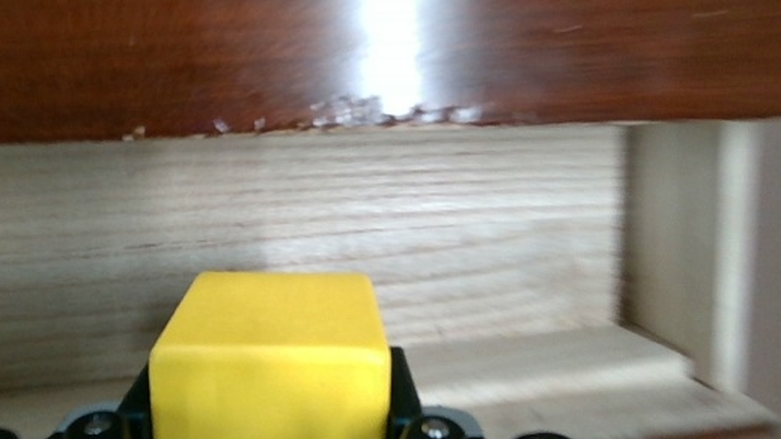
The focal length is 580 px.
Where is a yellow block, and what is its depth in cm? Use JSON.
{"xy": [270, 363], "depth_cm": 11.9}
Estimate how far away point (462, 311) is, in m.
0.262
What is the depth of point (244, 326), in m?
0.130
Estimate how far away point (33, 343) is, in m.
0.234
